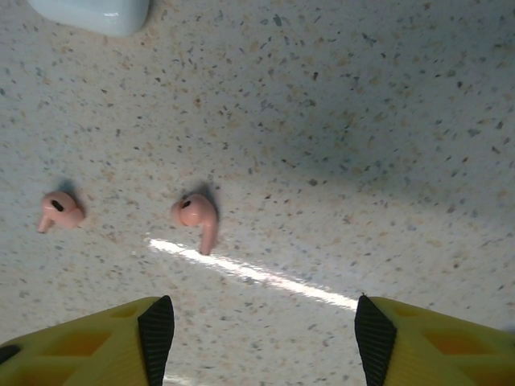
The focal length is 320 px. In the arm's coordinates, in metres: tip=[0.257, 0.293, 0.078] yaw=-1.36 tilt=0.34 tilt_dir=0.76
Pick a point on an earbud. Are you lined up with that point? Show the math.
Earbud: pixel (194, 211)
Going straight down, the gripper lands at: (287, 242)
Gap right in the picture ≈ -0.043 m
Gap up in the picture ≈ 0.017 m
Picture right, in the arm's axes = (cos(yaw), sin(yaw)) = (cos(-1.36), sin(-1.36)) = (0.209, -0.978)
Picture up, in the arm's axes = (-sin(yaw), cos(yaw)) = (0.978, 0.209)
Move = gap right × picture right + gap up × picture up = -0.043 × (0.209, -0.978) + 0.017 × (0.978, 0.209) = (0.008, 0.046) m
Goal = tip + move = (0.257, 0.293) + (0.008, 0.046) = (0.265, 0.339) m
Distance to move = √(0.008² + 0.046²) = 0.047 m
Lined up (within 0.02 m)? 0.047 ≥ 0.02, so no
